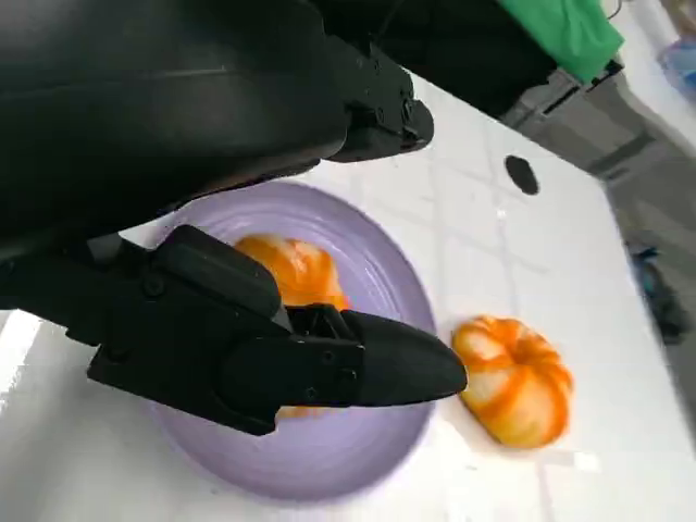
distance from camera to point (413, 314) ... 30.5 centimetres
point (668, 383) to point (272, 223) depth separation ... 19.3 centimetres
Euclidean point (668, 383)–point (413, 314) ... 37.6 centimetres
direct distance point (450, 194)–point (635, 401) ... 28.7 centimetres
point (635, 401) depth from viewpoint ... 43.4 centimetres
closest between point (667, 481) and point (522, 32) ... Point (667, 481)
viewer distance to point (450, 194) ... 42.3 centimetres
